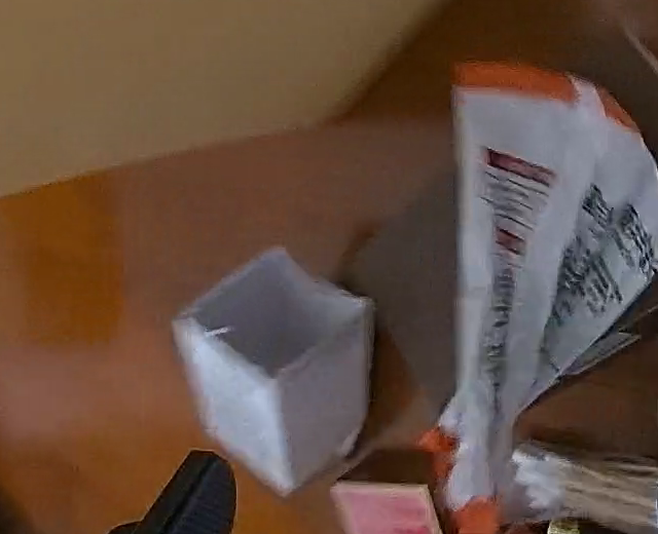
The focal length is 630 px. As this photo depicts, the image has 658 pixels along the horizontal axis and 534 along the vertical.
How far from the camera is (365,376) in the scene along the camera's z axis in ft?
1.004

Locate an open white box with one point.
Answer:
(280, 371)

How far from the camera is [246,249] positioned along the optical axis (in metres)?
0.361

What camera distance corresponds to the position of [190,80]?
0.661 feet

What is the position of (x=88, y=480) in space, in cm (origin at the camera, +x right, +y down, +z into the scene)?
(-26.6, 22.1, 61.9)

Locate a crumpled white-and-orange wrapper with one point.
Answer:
(542, 249)

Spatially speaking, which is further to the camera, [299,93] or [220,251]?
[220,251]

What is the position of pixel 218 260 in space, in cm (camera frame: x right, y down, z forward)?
(-6.7, -0.4, 37.9)

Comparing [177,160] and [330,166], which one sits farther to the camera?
[177,160]

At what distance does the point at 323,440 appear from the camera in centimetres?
30.0

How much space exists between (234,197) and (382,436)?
0.511 feet

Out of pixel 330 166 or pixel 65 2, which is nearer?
pixel 65 2

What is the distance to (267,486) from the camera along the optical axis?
410 mm

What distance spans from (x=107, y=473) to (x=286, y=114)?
0.461 meters

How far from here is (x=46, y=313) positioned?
1.852ft

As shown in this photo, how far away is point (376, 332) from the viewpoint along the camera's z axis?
1.004ft

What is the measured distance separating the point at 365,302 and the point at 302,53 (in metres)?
0.112

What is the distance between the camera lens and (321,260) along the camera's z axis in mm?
327

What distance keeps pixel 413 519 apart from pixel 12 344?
0.547 meters
